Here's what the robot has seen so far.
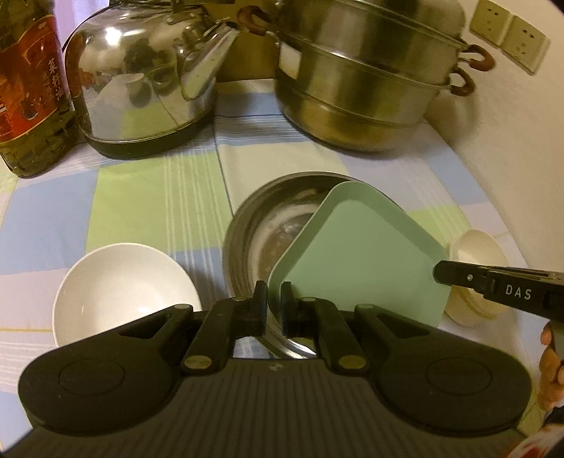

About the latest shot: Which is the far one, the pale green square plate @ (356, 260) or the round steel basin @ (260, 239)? the round steel basin
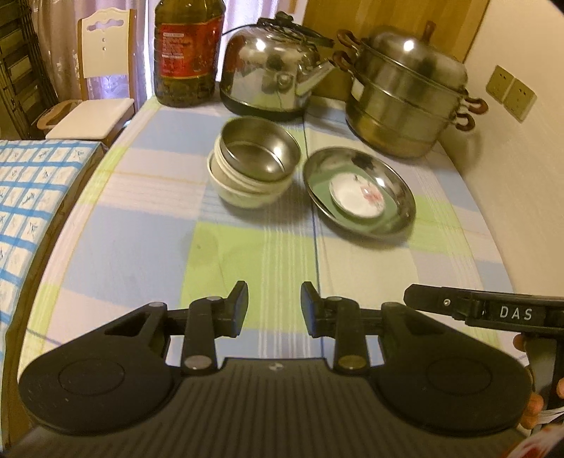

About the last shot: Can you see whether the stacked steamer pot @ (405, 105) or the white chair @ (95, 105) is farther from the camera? the white chair
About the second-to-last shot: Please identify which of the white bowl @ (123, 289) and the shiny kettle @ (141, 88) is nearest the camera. the white bowl
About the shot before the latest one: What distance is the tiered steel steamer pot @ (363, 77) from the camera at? around 0.26 m
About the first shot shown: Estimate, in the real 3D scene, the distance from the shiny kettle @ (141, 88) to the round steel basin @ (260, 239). around 0.23 m
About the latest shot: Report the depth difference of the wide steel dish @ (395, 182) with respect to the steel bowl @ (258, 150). around 0.08 m
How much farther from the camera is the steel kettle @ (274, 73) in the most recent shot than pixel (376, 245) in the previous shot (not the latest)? 0.29 m
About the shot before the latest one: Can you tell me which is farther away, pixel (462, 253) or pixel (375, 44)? pixel (462, 253)
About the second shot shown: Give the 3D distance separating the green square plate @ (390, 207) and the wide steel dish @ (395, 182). around 0.06 m
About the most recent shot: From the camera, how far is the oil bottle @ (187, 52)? around 0.44 m
